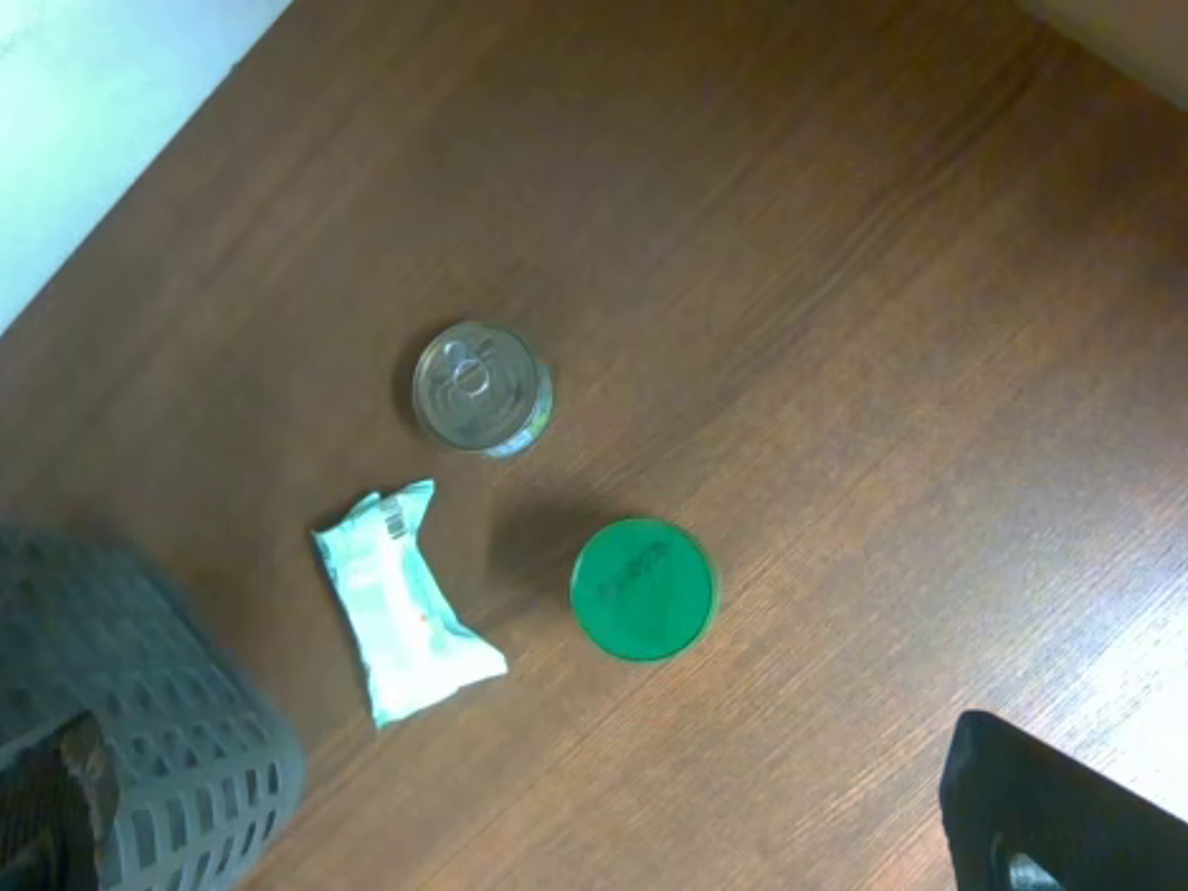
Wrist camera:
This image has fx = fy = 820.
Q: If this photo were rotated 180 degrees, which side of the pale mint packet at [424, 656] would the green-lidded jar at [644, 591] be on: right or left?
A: left
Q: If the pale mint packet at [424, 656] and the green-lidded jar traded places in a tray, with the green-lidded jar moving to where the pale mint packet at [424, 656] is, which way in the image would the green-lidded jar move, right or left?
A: left
